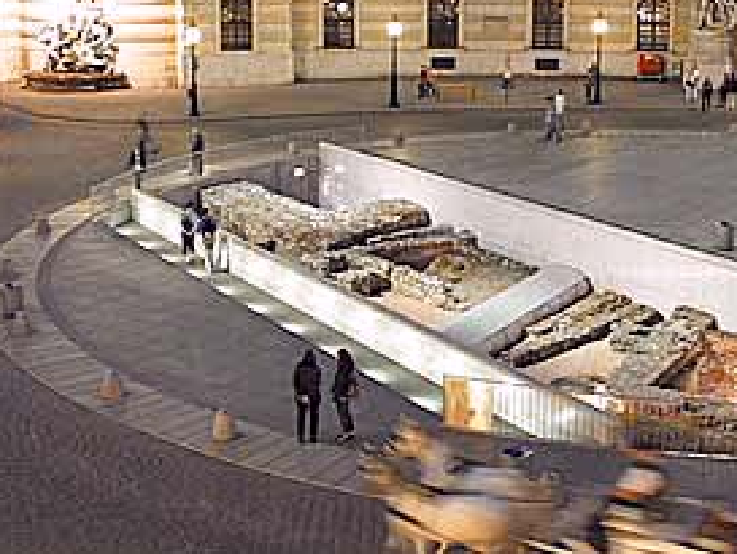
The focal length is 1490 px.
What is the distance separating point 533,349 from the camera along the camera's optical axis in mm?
27418

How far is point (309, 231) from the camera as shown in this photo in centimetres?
3368

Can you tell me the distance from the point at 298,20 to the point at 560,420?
43.5 m

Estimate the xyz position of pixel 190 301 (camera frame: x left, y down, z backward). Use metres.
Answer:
(3.38, 0.46, -28.49)

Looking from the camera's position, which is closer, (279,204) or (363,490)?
(363,490)

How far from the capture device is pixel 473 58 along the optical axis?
2483 inches

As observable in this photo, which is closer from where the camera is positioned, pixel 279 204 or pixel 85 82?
pixel 279 204

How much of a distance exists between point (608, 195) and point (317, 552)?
2047 cm

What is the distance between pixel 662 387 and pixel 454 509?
11297 millimetres

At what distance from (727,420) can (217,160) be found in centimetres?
2282

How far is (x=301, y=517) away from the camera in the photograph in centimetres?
1749

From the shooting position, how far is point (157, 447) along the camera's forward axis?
19.9 meters

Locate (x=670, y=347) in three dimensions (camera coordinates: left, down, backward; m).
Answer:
(-5.39, 1.25, -26.39)

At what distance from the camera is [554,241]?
3296 cm

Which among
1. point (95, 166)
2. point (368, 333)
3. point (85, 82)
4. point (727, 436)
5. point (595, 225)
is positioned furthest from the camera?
point (85, 82)

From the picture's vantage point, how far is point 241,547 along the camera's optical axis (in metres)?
16.7

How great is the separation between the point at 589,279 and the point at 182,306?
8.91 m

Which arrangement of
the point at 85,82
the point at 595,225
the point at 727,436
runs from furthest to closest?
the point at 85,82 → the point at 595,225 → the point at 727,436

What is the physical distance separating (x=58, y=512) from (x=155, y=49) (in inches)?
1789

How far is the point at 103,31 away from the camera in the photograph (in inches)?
2379

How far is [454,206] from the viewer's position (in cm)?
3674

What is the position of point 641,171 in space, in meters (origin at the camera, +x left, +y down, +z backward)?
(-7.15, -2.76, -38.80)

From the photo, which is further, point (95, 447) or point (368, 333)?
point (368, 333)
